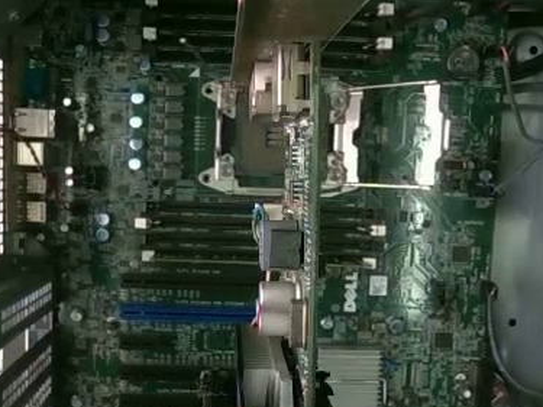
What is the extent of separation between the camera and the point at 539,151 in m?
0.393

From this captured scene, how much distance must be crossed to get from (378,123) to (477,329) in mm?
153

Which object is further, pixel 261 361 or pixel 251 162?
pixel 251 162

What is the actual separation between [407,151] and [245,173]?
10.7 centimetres

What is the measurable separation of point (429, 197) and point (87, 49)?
0.241 m

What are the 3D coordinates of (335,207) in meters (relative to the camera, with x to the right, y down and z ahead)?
(0.041, 0.003, 0.373)

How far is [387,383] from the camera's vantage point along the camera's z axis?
38.4 centimetres

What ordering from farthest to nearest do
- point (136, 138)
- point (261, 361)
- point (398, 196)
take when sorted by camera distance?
point (398, 196), point (136, 138), point (261, 361)

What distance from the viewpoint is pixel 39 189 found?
13.59 inches

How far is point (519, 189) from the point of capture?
39.3 cm

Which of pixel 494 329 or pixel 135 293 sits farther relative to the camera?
pixel 494 329

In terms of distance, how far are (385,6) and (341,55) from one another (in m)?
0.039

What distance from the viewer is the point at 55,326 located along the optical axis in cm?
36.6

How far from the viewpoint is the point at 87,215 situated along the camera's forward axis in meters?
0.364

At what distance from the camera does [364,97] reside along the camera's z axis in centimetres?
36.8

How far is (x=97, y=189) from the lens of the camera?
1.191ft

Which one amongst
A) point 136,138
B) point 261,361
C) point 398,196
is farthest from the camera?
point 398,196

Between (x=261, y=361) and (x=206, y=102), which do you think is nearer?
(x=261, y=361)

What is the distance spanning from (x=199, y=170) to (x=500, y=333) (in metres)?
0.235

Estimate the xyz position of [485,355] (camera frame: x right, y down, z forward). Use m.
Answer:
(0.144, 0.103, 0.390)

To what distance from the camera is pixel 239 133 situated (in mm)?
368

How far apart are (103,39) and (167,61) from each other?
0.136ft

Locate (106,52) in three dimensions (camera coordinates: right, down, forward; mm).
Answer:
(-105, -96, 361)
